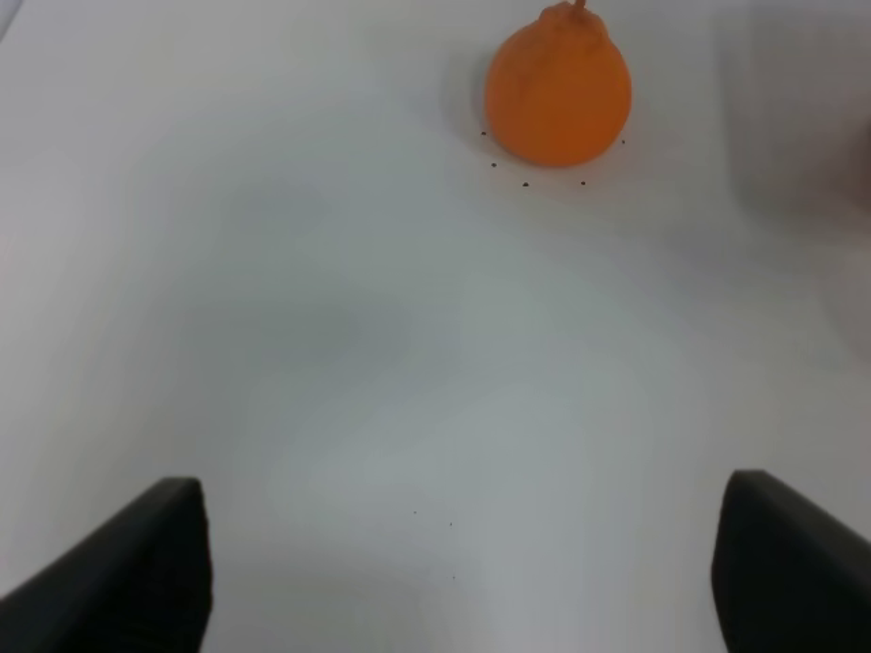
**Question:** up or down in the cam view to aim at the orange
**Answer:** Up.

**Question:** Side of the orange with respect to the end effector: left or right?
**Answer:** Right.

